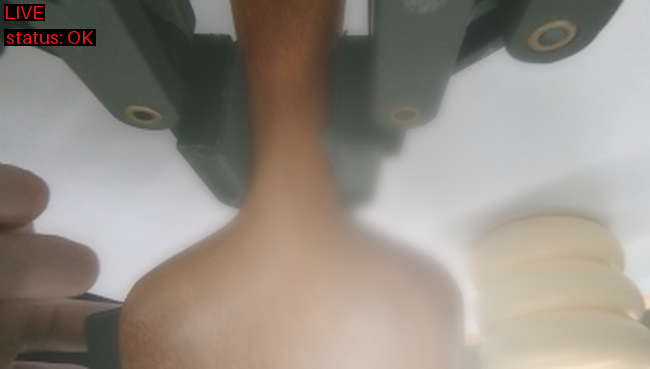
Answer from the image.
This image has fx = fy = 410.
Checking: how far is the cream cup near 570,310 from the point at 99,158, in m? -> 0.297 m.
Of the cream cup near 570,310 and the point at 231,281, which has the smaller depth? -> The point at 231,281.
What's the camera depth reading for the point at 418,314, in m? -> 0.080 m.
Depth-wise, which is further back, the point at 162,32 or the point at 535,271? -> The point at 535,271.
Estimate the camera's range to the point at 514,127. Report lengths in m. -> 0.210 m.
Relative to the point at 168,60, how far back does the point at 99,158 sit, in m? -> 0.188 m.
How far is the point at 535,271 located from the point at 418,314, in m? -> 0.201 m.
